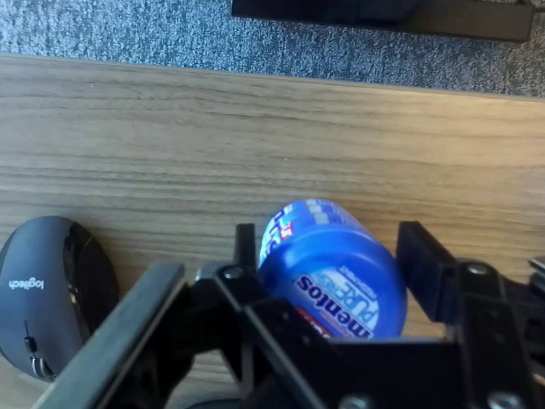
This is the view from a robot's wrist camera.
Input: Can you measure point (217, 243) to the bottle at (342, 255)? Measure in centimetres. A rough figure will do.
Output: About 12 cm, straight-line.
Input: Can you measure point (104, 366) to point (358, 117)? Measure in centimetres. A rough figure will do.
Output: About 19 cm, straight-line.
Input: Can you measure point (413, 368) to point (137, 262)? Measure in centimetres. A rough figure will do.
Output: About 20 cm, straight-line.
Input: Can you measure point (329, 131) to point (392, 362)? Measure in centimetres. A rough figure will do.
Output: About 17 cm, straight-line.
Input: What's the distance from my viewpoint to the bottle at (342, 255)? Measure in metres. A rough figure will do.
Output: 0.14 m or so.
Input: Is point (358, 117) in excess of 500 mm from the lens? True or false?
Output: False.
